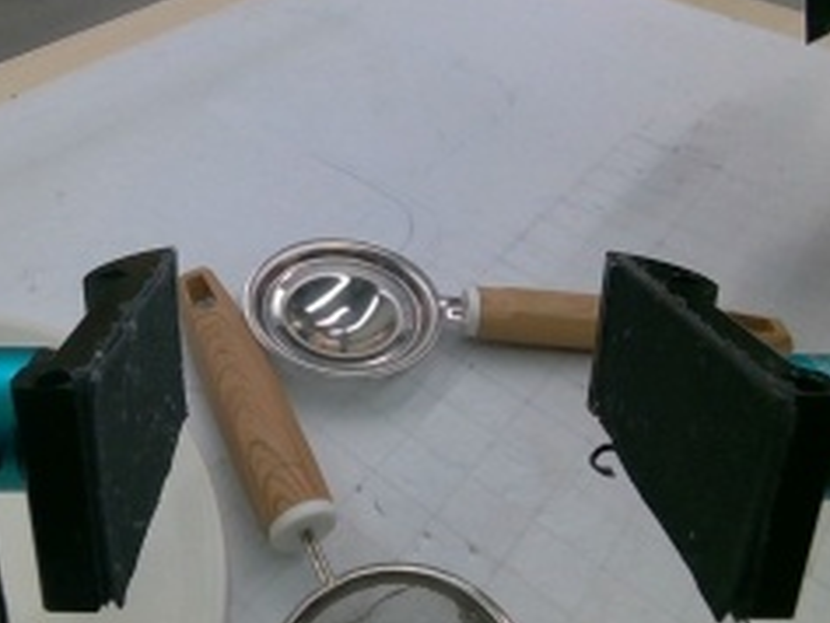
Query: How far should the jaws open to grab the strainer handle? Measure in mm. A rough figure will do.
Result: 22 mm
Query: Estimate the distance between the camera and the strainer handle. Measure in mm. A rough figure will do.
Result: 235 mm
